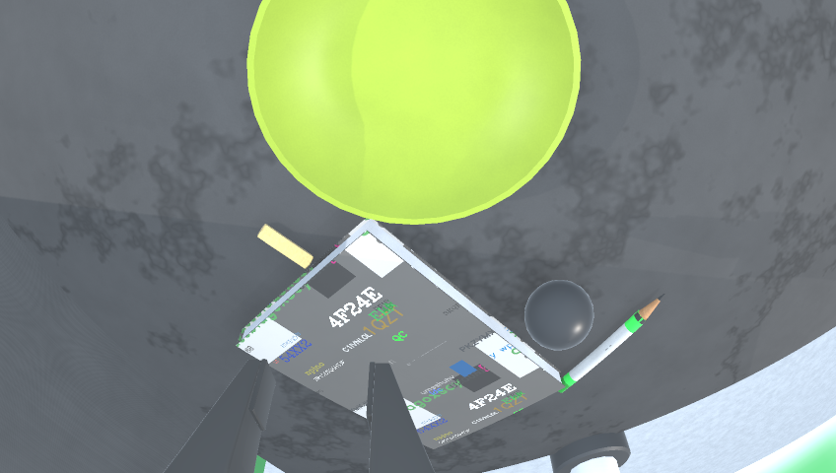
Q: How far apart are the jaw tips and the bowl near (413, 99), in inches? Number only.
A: 4.9
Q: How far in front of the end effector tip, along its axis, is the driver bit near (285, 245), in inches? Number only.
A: 4.3
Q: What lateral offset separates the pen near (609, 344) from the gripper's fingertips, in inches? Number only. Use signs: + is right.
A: 6.8
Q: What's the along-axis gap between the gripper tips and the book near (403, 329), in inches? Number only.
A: 3.9
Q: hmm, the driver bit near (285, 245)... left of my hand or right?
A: left
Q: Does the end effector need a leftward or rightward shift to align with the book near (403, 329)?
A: right
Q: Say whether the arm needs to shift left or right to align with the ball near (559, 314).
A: right
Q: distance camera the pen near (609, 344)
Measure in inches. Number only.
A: 11.2
